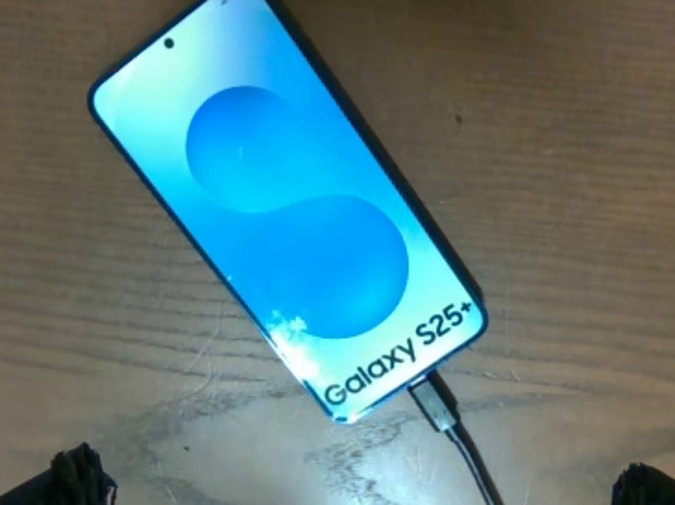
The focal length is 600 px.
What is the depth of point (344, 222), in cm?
22.2
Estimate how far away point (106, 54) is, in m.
0.214
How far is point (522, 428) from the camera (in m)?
0.253
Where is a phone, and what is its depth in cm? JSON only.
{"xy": [226, 113], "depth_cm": 21.2}
